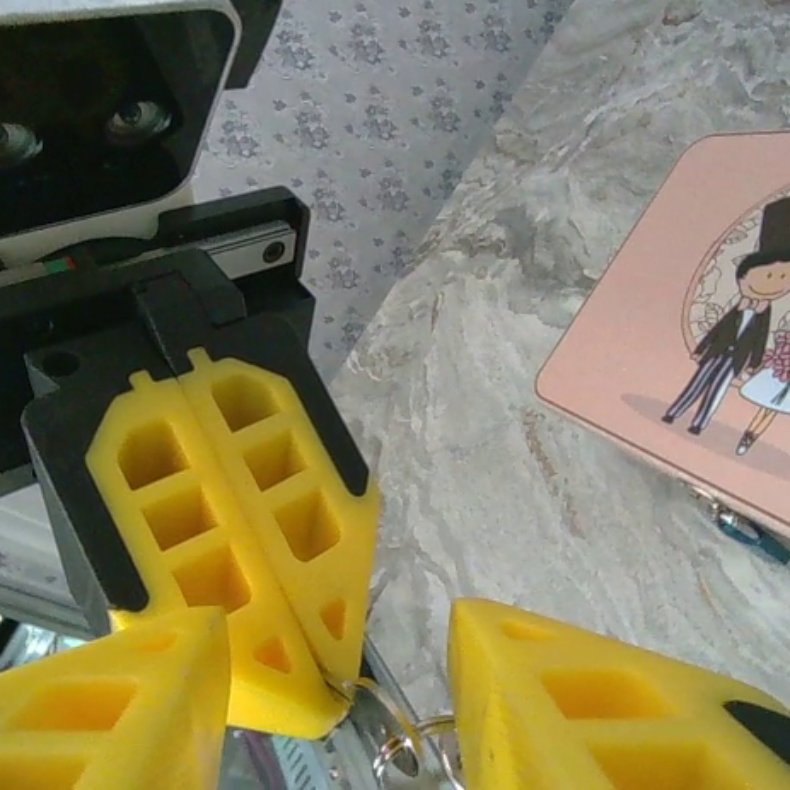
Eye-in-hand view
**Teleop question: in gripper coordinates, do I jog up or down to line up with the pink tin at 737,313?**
Down.

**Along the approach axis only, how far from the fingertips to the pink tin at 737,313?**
Approximately 21.7 centimetres.

